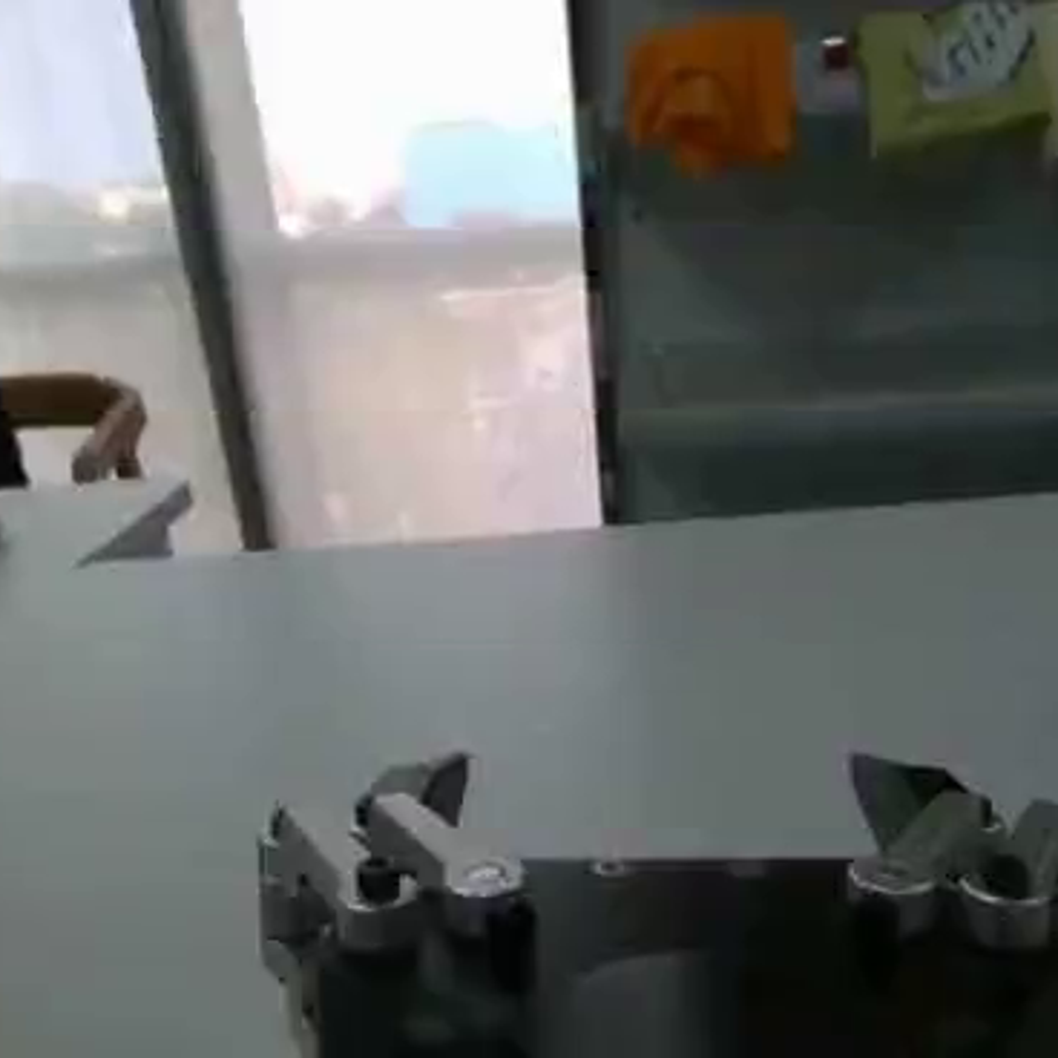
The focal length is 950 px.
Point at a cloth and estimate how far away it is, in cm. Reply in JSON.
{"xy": [711, 64], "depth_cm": 100.8}
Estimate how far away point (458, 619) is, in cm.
50.3
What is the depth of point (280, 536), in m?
1.868
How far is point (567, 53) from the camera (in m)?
1.384
